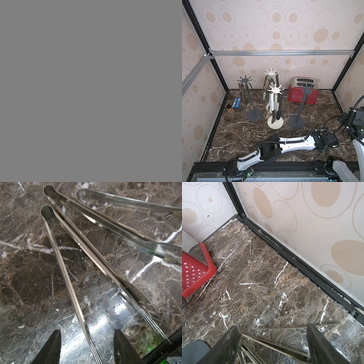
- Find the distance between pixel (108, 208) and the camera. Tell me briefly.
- Pixel (108, 208) has a depth from the camera of 7.2 inches.
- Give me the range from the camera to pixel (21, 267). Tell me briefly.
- The photo places pixel (21, 267) at a depth of 6.4 inches.
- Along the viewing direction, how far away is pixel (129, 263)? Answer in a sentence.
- In this image, the depth of pixel (129, 263) is roughly 7.1 inches.
